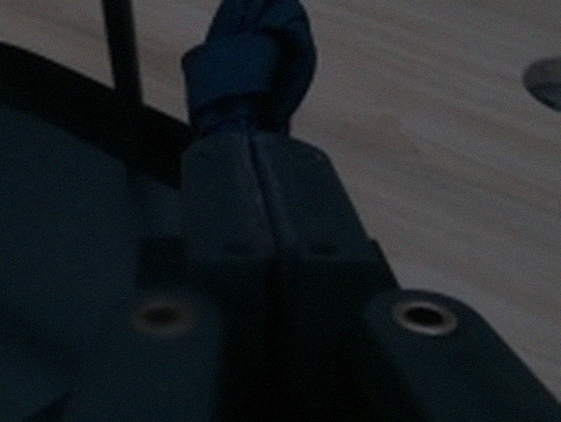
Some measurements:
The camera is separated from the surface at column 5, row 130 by 0.354 meters.
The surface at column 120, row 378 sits 0.064 meters from the camera.
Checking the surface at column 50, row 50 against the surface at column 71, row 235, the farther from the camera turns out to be the surface at column 50, row 50.
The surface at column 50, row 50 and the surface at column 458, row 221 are 0.236 meters apart.
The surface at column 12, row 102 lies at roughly 0.368 meters from the camera.
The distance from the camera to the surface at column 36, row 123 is 0.358 meters.
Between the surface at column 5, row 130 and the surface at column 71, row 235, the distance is 0.080 meters.
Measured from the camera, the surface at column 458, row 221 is 0.329 meters away.
